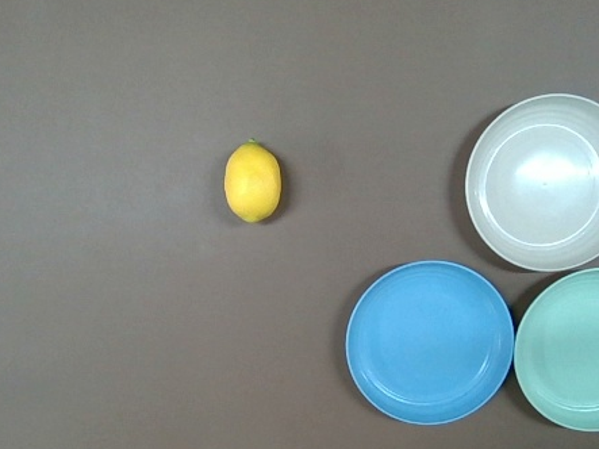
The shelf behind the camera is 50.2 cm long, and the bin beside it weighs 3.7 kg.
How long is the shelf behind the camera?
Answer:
The shelf behind the camera is 50.2 cm long.
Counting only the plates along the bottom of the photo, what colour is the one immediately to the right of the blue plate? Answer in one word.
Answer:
Green
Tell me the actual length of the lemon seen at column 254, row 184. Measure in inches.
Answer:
close to 3.6 inches
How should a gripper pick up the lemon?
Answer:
Close the jaws gently around the middle of the lemon so it is held firmly without being squashed or rolling away.
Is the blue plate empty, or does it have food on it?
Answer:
It is empty.
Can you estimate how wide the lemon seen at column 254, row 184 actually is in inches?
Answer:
About 2.5 inches.
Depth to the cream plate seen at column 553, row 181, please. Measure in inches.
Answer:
Around 23.8 inches.
